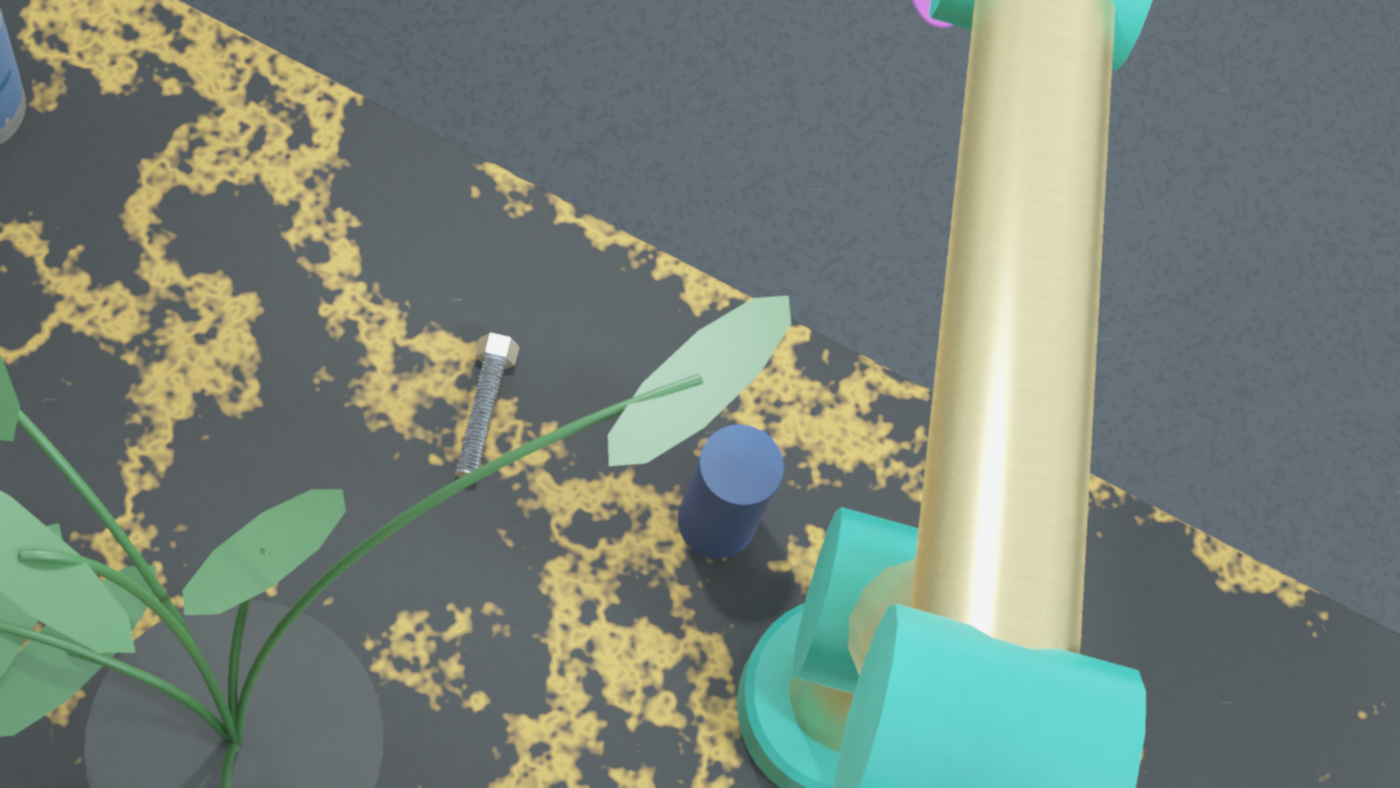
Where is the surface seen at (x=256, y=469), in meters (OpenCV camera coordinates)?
(-0.228, 0.039, 1.194)

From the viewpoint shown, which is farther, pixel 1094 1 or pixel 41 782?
pixel 41 782

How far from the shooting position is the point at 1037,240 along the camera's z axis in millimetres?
876

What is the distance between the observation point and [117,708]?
1.024 meters

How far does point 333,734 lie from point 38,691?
14.4 centimetres

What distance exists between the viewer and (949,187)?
88.15 inches

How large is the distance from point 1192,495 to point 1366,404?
206 mm

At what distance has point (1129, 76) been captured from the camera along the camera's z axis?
91.00 inches

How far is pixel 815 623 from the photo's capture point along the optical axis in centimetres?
99.7

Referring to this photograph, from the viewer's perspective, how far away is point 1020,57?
3.073 ft

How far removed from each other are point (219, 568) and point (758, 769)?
379mm

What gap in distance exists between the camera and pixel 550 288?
1.253m

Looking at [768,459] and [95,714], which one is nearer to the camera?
[95,714]

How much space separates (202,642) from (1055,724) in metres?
0.448

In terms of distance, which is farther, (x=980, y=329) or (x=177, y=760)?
(x=177, y=760)

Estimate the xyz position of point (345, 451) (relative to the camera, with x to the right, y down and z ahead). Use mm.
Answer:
(-184, 30, 1204)

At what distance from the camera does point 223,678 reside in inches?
40.76
